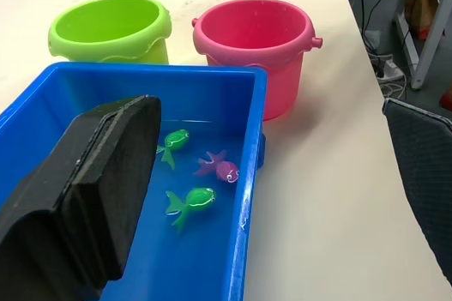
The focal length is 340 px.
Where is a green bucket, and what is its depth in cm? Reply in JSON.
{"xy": [135, 16], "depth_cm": 38.8}
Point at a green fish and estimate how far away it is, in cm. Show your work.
Position in the image: (177, 138)
Opposite edges: (164, 161), (178, 130)
Size in pixels = √((178 - 164)² + (161 - 130)²) = 34 px
True size ≈ 3.0 cm
Distance = focal length × true size / size in pixels = 340 × 3.0 / 34 = 30.0 cm
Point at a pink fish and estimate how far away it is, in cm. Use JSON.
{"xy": [226, 170], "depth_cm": 27.9}
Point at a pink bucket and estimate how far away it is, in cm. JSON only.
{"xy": [266, 33], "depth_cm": 37.6}
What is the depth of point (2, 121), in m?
0.246
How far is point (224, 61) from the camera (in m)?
0.294
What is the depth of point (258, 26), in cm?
37.4
